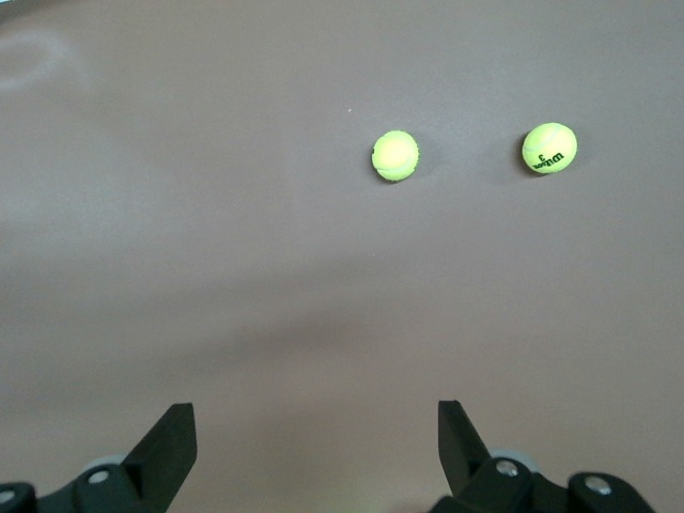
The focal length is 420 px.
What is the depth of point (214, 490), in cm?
72.2
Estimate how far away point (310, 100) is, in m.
0.612
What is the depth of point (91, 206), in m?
0.656
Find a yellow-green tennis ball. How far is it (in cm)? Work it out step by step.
Position in the image: (549, 146)
Edges: (549, 123), (549, 172)
Size in the image = 172 − 123 = 49 px
True size ≈ 6.6 cm
Distance from the camera = focal length × true size / size in the image = 420 × 6.6 / 49 = 56.6 cm
